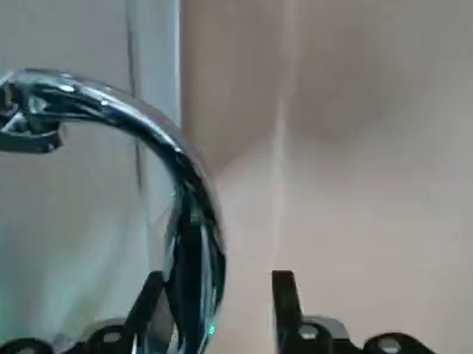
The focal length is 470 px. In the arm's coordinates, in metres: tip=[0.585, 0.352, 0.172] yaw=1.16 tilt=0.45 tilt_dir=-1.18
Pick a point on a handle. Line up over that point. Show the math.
Handle: pixel (23, 105)
Where the gripper would land: (224, 291)
Offset right in the picture: about -0.044 m
Offset up in the picture: about 0.071 m
Picture right, in the arm's axes = (cos(yaw), sin(yaw)) = (cos(1.16), sin(1.16)) = (0.399, 0.917)
Picture up, in the arm's axes = (-sin(yaw), cos(yaw)) = (-0.917, 0.399)
Move = offset right * picture right + offset up * picture up = -0.044 * (0.399, 0.917) + 0.071 * (-0.917, 0.399) = (-0.083, -0.012) m
Goal = tip + move = (0.585, 0.352) + (-0.083, -0.012) = (0.502, 0.340) m
Distance to move = sqrt((-0.083)^2 + (-0.012)^2) = 0.084 m
Already lined up (within 0.02 m)? 0.084 >= 0.02, so no
